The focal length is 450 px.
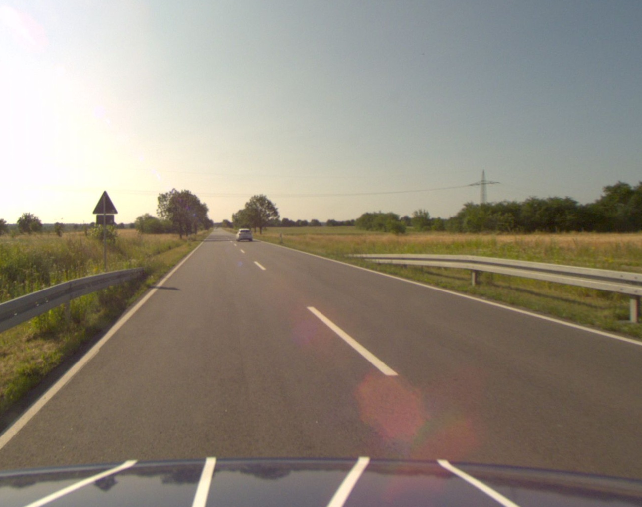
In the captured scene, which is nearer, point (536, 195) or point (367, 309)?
point (367, 309)

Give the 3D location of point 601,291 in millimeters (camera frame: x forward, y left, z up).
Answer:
(8134, -4029, -553)

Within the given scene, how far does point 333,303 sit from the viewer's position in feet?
33.0

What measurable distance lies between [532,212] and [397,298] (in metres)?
77.2

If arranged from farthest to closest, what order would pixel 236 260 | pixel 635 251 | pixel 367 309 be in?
pixel 236 260
pixel 635 251
pixel 367 309

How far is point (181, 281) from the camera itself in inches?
544

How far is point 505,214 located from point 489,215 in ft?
6.34

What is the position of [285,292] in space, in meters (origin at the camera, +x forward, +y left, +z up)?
(11.35, 0.99, -0.96)

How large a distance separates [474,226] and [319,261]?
177 feet

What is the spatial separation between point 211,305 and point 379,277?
6414mm

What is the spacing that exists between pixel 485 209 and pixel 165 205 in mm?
51344

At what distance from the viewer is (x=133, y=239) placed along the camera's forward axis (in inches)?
1086

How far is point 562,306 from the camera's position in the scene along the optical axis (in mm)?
9424

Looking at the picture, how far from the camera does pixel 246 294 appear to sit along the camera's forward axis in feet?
36.3

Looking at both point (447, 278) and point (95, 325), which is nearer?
point (95, 325)

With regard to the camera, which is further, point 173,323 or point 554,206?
point 554,206

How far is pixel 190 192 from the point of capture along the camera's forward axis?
198ft

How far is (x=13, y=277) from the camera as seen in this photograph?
9162 mm

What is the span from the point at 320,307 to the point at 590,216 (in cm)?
8191

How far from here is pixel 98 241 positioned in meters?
20.6

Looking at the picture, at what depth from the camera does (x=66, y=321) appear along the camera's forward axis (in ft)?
21.3

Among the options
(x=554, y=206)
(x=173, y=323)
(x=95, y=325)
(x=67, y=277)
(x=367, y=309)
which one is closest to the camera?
(x=95, y=325)

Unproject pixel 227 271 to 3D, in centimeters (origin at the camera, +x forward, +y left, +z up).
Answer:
(1661, 362, -68)
